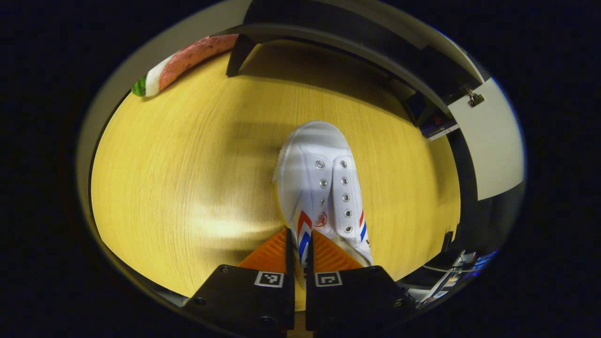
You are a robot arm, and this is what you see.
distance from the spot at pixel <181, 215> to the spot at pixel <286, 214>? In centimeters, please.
About 12.2cm, straight-line.

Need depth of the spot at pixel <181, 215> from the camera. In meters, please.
0.123m.

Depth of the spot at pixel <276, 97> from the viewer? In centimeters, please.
Approximately 20.1cm.

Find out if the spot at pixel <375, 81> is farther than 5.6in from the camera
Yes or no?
Yes.

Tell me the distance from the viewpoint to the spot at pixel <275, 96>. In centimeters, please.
I'd say 20.1cm.

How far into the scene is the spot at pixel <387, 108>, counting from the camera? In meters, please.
The depth is 0.282m.

